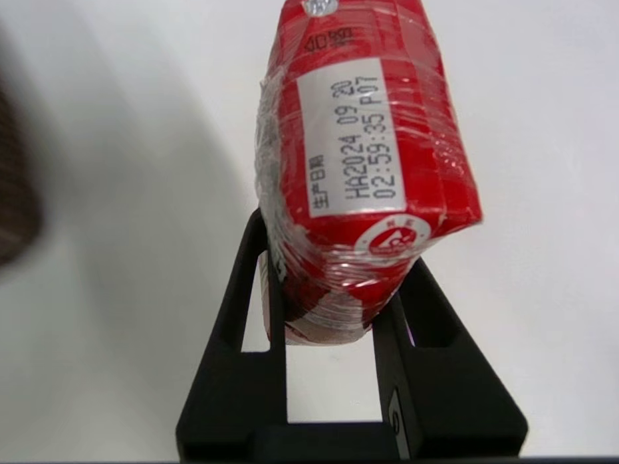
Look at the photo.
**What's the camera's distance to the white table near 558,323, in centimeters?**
27.9 centimeters

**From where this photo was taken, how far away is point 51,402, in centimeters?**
23.2 centimeters

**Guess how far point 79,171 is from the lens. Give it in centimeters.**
28.5 centimeters

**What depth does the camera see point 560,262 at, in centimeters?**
29.5 centimeters

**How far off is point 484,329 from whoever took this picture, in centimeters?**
27.3 centimeters

